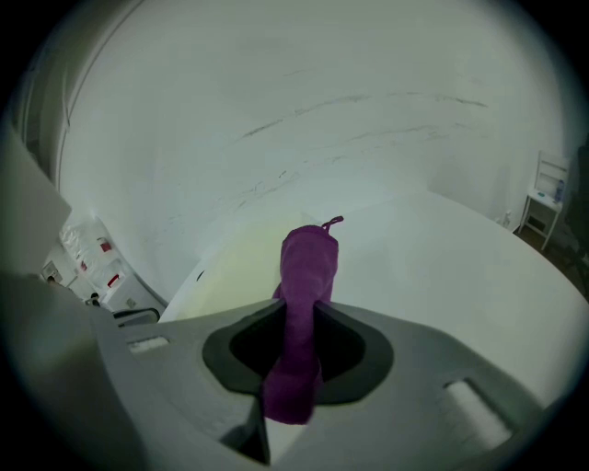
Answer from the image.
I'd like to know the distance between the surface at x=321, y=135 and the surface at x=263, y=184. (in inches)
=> I get 8.0 in.
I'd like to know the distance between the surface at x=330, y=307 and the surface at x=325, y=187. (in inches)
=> I get 13.6 in.
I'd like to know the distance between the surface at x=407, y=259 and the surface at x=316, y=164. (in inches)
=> I get 12.1 in.
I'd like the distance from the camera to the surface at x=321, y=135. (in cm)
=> Maybe 31.1 cm.
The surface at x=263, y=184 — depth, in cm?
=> Around 37.5 cm.
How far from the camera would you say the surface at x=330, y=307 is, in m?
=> 0.088 m.
